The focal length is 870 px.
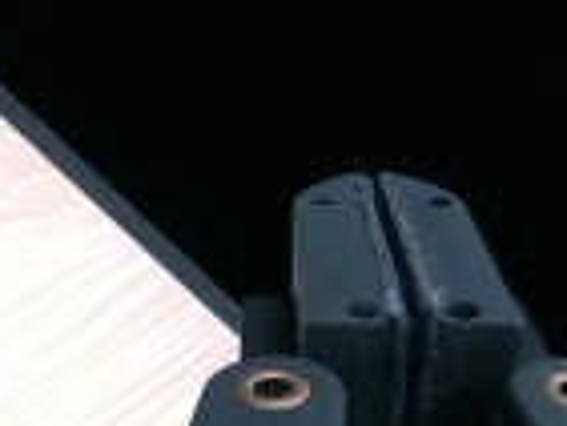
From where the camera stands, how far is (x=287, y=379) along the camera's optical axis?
7.4cm

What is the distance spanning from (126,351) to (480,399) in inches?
13.39

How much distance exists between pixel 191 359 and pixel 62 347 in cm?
7.1

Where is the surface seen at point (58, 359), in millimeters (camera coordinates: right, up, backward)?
(-96, -62, -373)

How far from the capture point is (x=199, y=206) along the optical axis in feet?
4.46

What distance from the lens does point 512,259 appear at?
1.17m

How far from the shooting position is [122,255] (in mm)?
467

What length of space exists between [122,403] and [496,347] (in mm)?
316

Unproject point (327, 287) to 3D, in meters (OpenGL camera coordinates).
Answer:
(0.004, -0.007, -0.088)

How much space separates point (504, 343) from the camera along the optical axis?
80 millimetres

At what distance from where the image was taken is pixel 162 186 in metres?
1.38

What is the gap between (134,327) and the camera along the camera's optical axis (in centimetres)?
42.3

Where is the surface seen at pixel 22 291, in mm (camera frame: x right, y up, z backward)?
(-119, -35, -396)

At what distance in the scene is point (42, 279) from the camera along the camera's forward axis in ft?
1.35

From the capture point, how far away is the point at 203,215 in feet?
4.46
